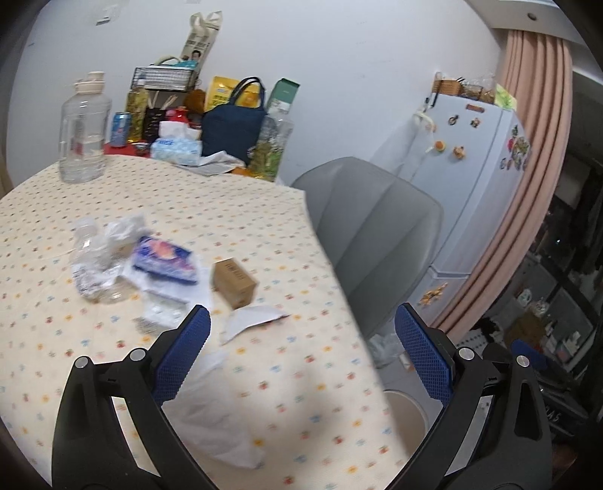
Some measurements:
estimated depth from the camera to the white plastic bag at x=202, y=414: 12.3 centimetres
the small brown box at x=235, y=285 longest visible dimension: 5.5 centimetres
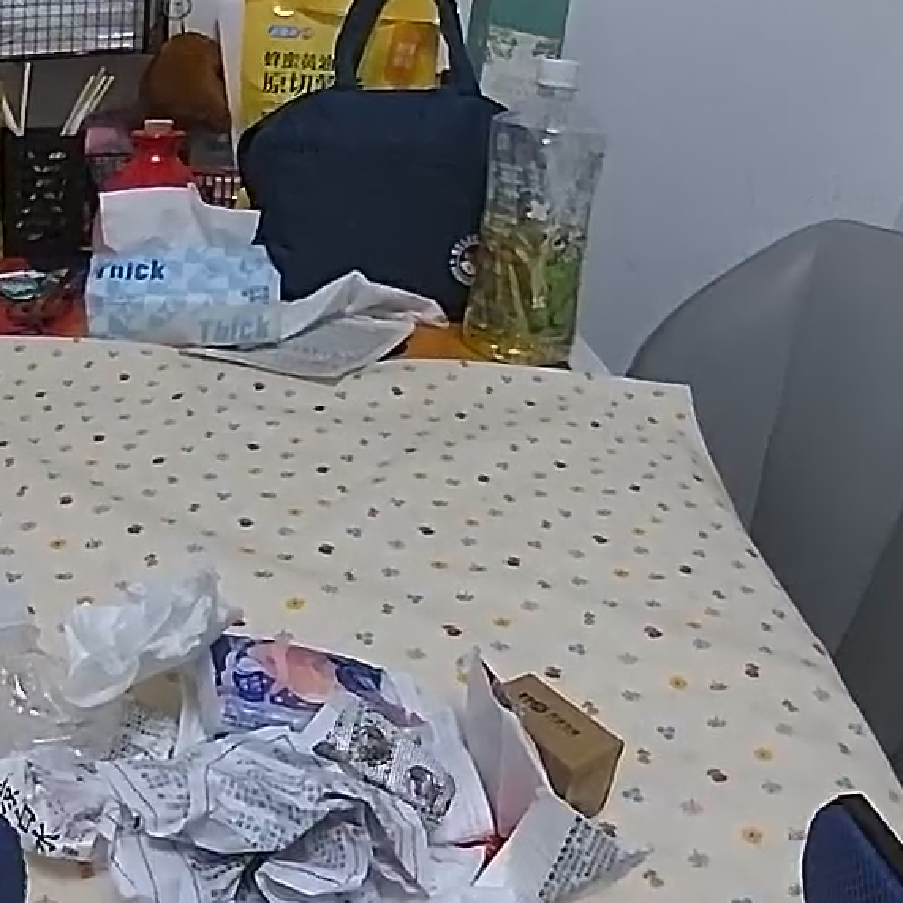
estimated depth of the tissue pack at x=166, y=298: 63.5 centimetres
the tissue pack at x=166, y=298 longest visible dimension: 13.4 centimetres
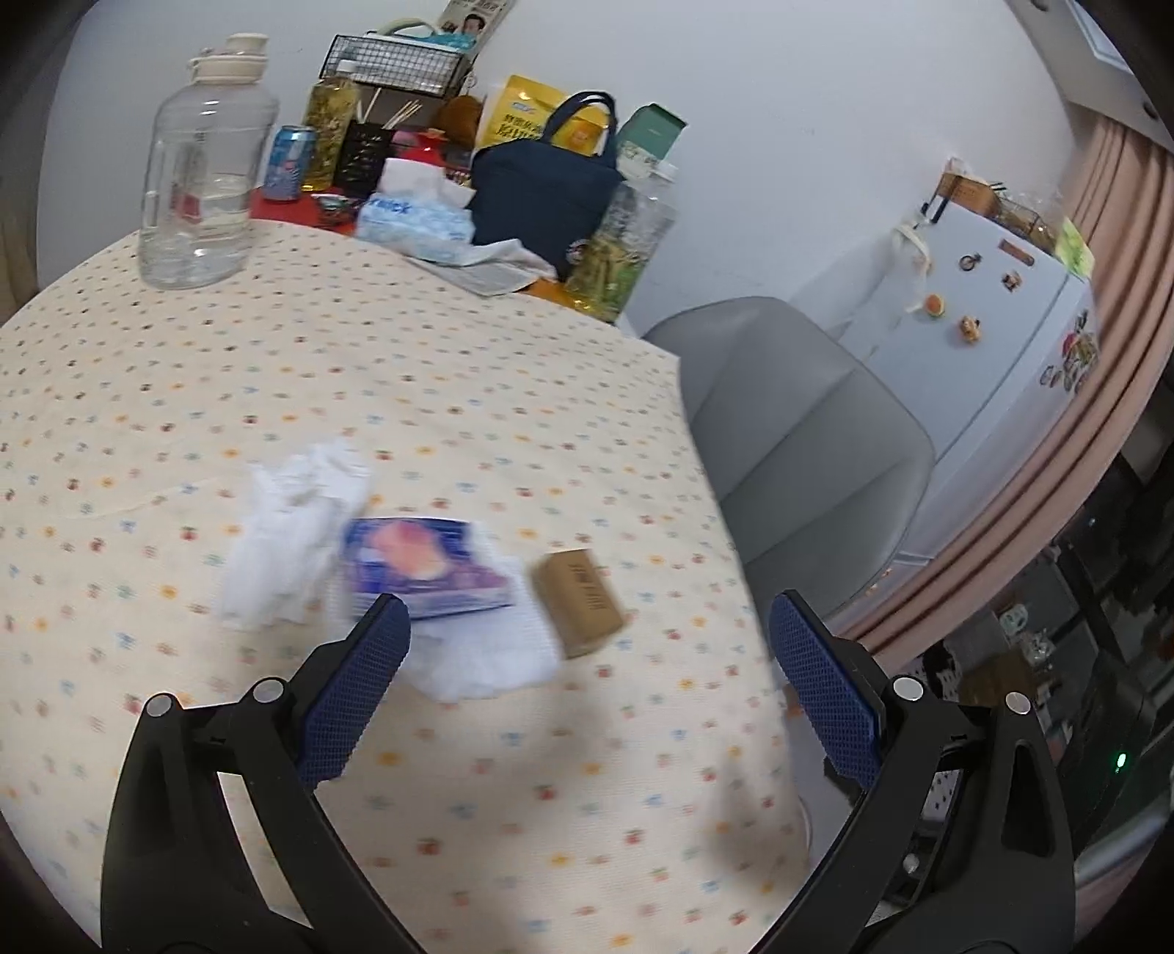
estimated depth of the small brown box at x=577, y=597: 20.0 centimetres
